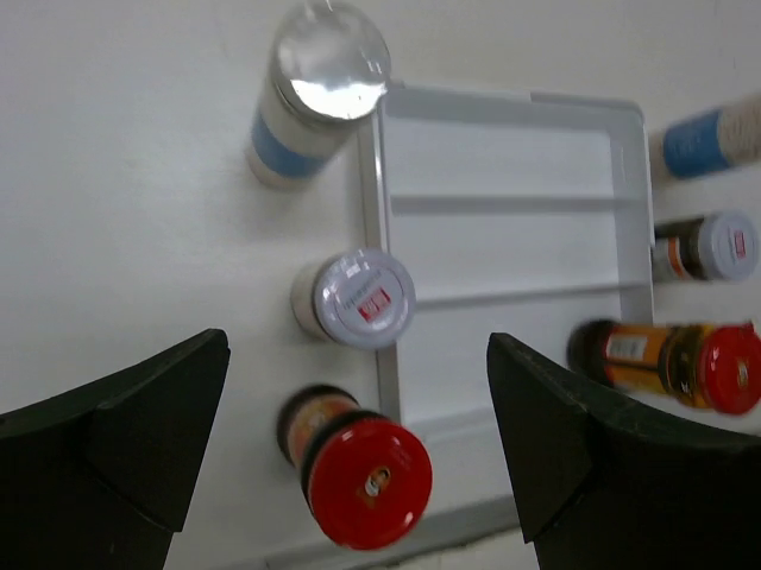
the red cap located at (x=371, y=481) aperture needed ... 65 millimetres.
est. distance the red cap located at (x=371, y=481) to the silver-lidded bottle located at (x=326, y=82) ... 197 millimetres.
